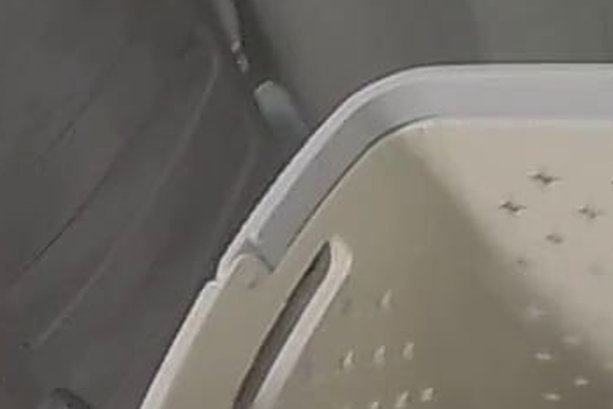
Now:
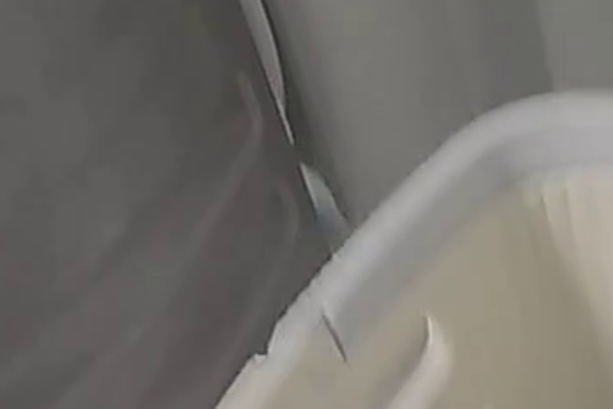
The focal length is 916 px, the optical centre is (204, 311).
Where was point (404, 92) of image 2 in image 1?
[350, 16]
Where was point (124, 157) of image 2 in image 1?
[109, 107]
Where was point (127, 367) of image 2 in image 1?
[122, 272]
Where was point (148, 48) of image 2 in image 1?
[122, 16]
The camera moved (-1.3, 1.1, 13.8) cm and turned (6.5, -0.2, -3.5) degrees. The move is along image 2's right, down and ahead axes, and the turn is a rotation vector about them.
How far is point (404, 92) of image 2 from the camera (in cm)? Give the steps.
In image 1: (350, 16)
Lens distortion: too large to triangulate
Depth by eye ≈ 79.9 cm
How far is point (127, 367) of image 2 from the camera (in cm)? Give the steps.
In image 1: (122, 272)
Lens distortion: small
With the camera's turn undone = (122, 272) rotated by (-6.5, 0.2, 3.5) degrees = (124, 371)
Parallax in y = 371 − 367 = 4 px, too small to triangulate
Depth by eye ≈ 51.3 cm
